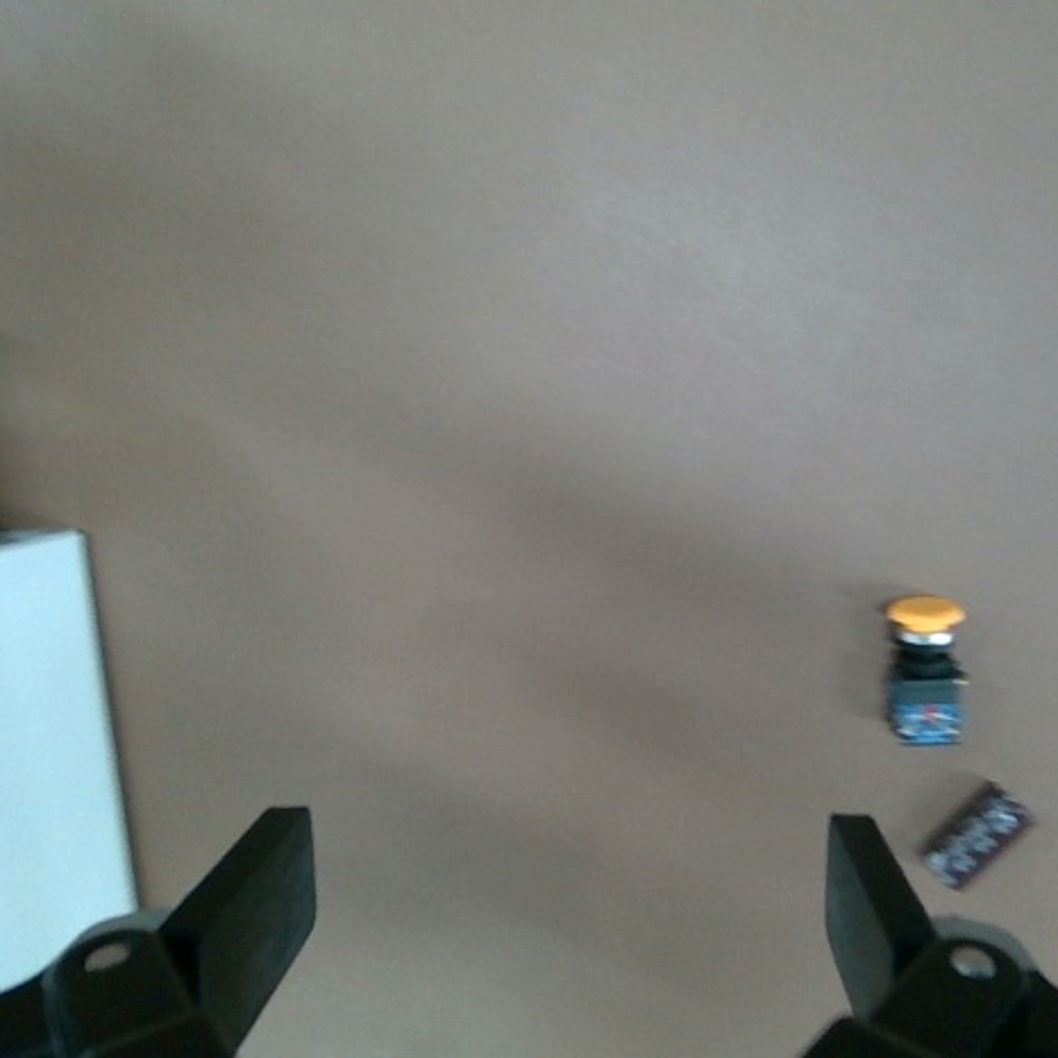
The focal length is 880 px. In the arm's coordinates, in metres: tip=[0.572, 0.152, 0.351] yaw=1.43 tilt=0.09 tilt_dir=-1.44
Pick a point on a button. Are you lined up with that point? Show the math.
Button: pixel (927, 675)
Where the gripper would land: (662, 534)
Gap right in the image ≈ 0.150 m
Gap up in the image ≈ -0.077 m
Image right, in the arm's axes = (cos(yaw), sin(yaw)) = (cos(1.43), sin(1.43)) = (0.140, 0.990)
Image up, in the arm's axes = (-sin(yaw), cos(yaw)) = (-0.990, 0.140)
Move = gap right * image right + gap up * image up = 0.150 * (0.140, 0.990) + (-0.077) * (-0.990, 0.140) = (0.097, 0.138) m
Target = tip + move = (0.572, 0.152) + (0.097, 0.138) = (0.669, 0.290) m
Length of the move = sqrt(0.097^2 + 0.138^2) = 0.169 m
Lined up (within 0.02 m)? 0.169 >= 0.02, so no
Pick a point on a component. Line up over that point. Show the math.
Component: pixel (972, 832)
Where the gripper would land: (662, 534)
Gap right in the image ≈ 0.181 m
Gap up in the image ≈ -0.172 m
Image right, in the arm's axes = (cos(yaw), sin(yaw)) = (cos(1.43), sin(1.43)) = (0.140, 0.990)
Image up, in the arm's axes = (-sin(yaw), cos(yaw)) = (-0.990, 0.140)
Move = gap right * image right + gap up * image up = 0.181 * (0.140, 0.990) + (-0.172) * (-0.990, 0.140) = (0.196, 0.155) m
Target = tip + move = (0.572, 0.152) + (0.196, 0.155) = (0.768, 0.307) m
Length of the move = sqrt(0.196^2 + 0.155^2) = 0.250 m
Lined up to begin with (within 0.02 m)? 0.250 >= 0.02, so no
